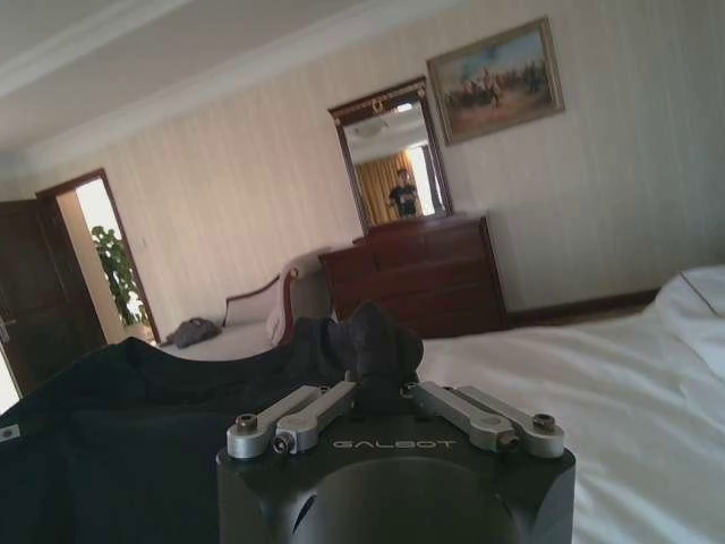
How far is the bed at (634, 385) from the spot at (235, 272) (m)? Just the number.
3.455
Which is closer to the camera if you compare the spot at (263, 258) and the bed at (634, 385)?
bed at (634, 385)
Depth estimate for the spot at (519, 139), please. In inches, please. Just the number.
119.0
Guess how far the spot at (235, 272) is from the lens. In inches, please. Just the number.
154.9
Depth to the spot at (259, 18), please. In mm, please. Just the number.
2918
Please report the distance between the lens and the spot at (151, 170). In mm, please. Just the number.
3983
